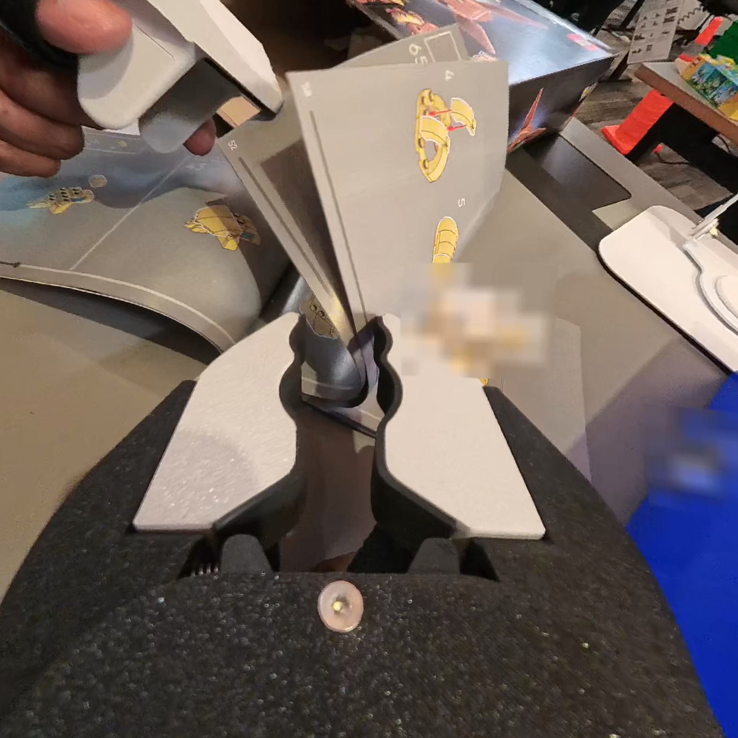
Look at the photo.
Between the point at x=614, y=33 and the grey table at x=13, y=404, how far is it?
a: 998.7 centimetres b: 1693.6 centimetres c: 589.0 centimetres
=> c
Which one is deeper in the image, the point at x=614, y=33 or the grey table at x=13, y=404?
a: the grey table at x=13, y=404 b: the point at x=614, y=33
=> b
What's the as-the-crow-flies distance from the point at x=572, y=326 to the point at x=196, y=240?
a: 23.9 centimetres b: 42.4 centimetres
=> a
the point at x=572, y=326 vs the point at x=274, y=429, which is further away
a: the point at x=274, y=429 b: the point at x=572, y=326
=> b
